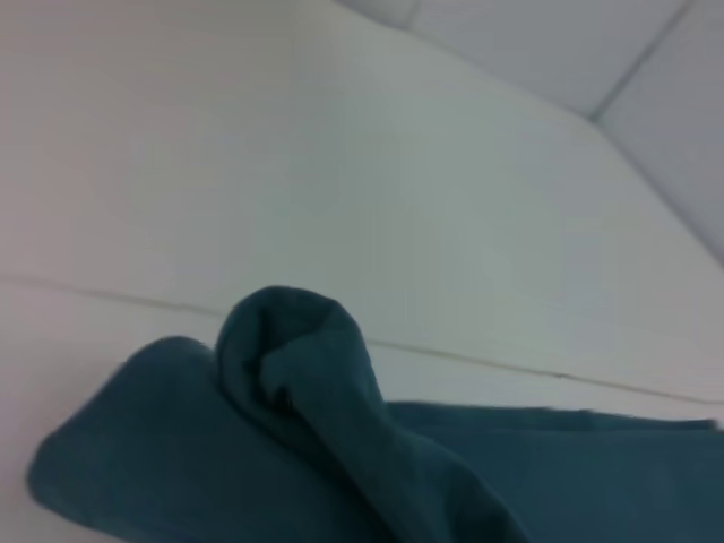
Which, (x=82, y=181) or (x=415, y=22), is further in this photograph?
(x=415, y=22)

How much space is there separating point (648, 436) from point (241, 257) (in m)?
0.301

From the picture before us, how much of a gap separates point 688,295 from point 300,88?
46.9 cm

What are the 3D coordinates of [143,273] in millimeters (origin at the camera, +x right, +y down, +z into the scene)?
(-104, -2, 341)

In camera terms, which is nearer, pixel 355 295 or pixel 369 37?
pixel 355 295

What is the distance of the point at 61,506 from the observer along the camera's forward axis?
23.4cm

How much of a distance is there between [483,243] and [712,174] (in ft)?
1.795

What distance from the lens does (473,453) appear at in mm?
365

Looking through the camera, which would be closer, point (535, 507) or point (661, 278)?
point (535, 507)

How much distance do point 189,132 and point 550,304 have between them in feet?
1.008

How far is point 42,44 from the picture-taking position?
1.465 ft

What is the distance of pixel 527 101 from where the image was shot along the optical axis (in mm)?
1008

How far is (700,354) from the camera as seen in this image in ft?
2.112

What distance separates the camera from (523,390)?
17.40 inches

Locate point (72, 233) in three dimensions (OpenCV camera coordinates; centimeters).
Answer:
(-13.6, -2.1, 33.6)

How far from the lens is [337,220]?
47.9 cm

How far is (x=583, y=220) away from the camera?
750 mm

